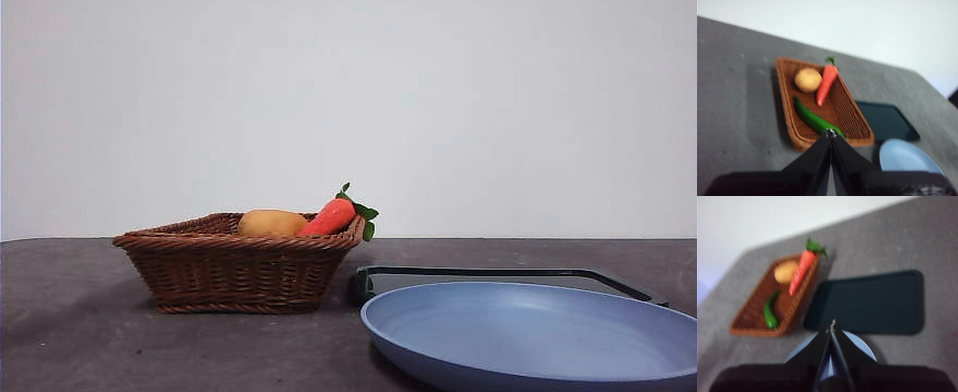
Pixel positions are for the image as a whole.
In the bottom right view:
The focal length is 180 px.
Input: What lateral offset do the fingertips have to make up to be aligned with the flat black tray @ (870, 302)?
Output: Right 8.9 centimetres.
